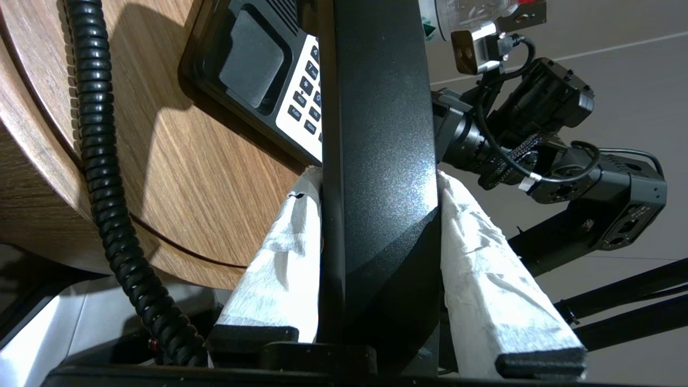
1. Of the spot at pixel (409, 73) and the spot at pixel (80, 179), which has the smaller depth?
The spot at pixel (409, 73) is in front.
2. Range to the spot at pixel (87, 70)? Measure in mm. A rough figure will do.
I'd say 173 millimeters.
3. camera to the spot at pixel (93, 299) distance pls
Measure in mm. A rough figure will do.
Depth: 524 millimeters.
4. Estimate depth: the spot at pixel (10, 73). Measure in mm. A rough figure will do.
156 millimeters from the camera.
5. The spot at pixel (349, 198) or the spot at pixel (88, 39): which one is nearer the camera?
The spot at pixel (349, 198) is closer.
6. Can you measure the spot at pixel (88, 39) to the spot at pixel (87, 70)? Measure in mm. A rough figure will do.
Roughly 16 millimeters in a straight line.
